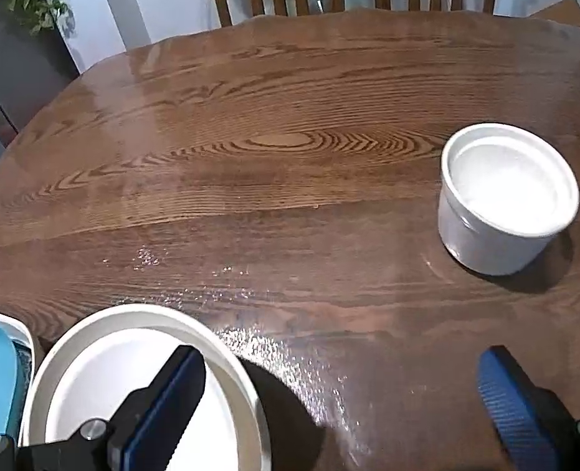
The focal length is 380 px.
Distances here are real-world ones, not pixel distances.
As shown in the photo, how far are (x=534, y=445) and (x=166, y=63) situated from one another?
0.51m

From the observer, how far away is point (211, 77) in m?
0.39

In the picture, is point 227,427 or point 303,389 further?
point 303,389

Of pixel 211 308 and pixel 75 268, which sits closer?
pixel 211 308

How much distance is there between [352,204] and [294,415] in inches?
5.81

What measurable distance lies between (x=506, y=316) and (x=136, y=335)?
21.0 cm

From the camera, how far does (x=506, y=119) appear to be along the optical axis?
29.5cm

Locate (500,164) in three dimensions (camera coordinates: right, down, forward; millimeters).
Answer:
(130, -46, 211)

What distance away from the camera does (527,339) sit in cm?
19.0

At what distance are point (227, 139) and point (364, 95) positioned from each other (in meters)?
0.13

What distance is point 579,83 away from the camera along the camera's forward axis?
12.50 inches

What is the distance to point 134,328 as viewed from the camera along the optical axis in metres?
0.18

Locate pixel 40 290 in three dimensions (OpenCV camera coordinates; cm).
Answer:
(-21.5, 4.3, 27.3)

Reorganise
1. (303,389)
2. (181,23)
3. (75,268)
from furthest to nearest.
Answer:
(181,23) → (75,268) → (303,389)

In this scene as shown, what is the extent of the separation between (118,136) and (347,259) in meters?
0.28

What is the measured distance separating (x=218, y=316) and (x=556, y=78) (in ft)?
1.37

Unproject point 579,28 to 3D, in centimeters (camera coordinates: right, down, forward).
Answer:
(42.5, -32.7, 39.4)

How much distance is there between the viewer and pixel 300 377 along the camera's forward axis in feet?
0.67

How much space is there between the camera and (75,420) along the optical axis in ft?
0.55

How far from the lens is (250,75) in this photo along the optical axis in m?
0.38

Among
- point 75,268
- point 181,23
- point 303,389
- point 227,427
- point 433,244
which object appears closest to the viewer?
point 227,427

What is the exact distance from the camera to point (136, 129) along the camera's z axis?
0.36 meters

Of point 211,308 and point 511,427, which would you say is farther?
point 211,308
